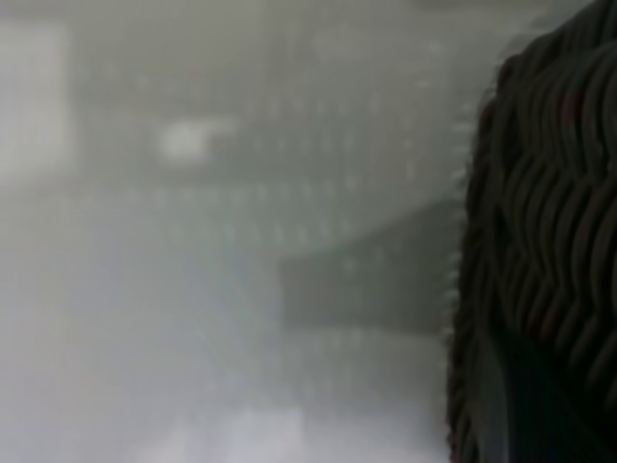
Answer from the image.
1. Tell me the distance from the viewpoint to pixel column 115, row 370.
Close to 15.6 cm.
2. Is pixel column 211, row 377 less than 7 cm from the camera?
no
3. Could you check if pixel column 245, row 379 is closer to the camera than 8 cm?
no
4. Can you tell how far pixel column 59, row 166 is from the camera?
Close to 13.8 cm.
